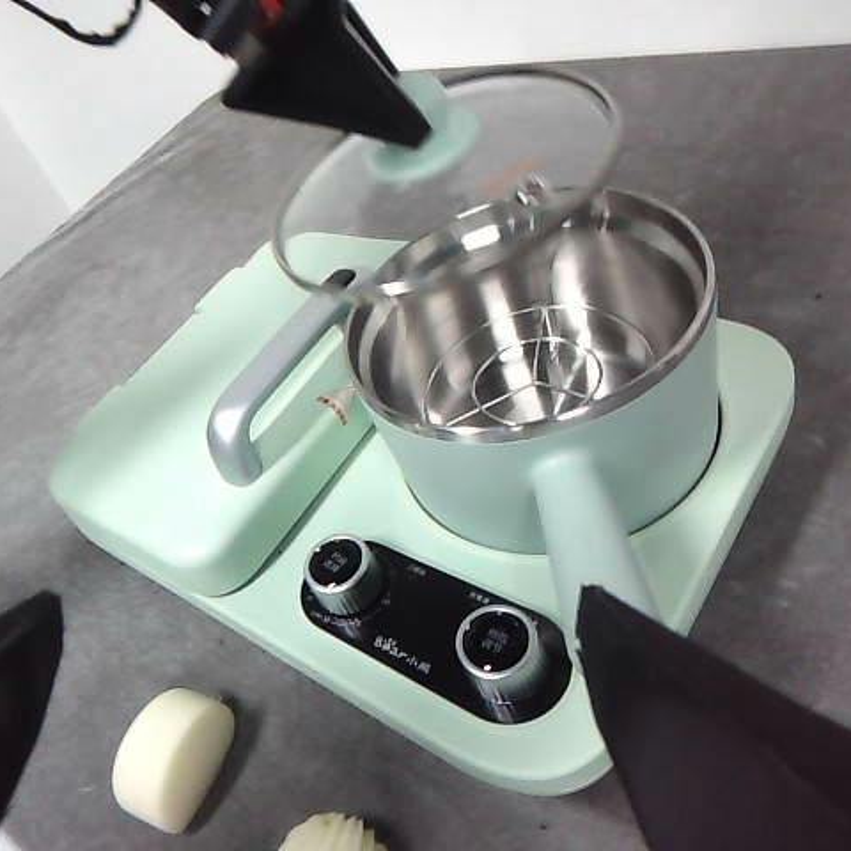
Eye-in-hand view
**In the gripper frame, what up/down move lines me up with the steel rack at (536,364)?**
down 3.1 centimetres

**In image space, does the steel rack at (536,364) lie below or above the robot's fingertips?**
above

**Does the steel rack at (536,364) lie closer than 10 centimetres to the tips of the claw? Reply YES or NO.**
NO

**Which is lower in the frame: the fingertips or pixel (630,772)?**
pixel (630,772)

